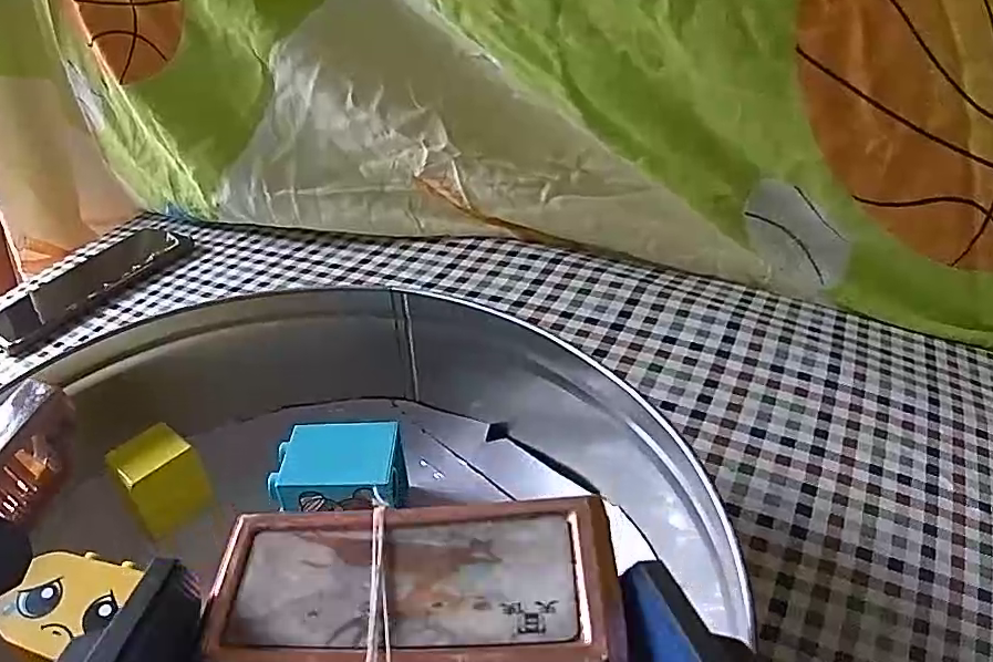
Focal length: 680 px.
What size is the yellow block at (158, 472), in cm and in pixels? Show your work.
Real size: about 3.7 cm
Edges: (137, 436), (187, 520)
Size in pixels = sqrt((187 - 137)^2 + (520 - 436)^2) = 98 px
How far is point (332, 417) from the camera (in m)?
0.28
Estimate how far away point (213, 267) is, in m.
0.45
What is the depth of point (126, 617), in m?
0.09
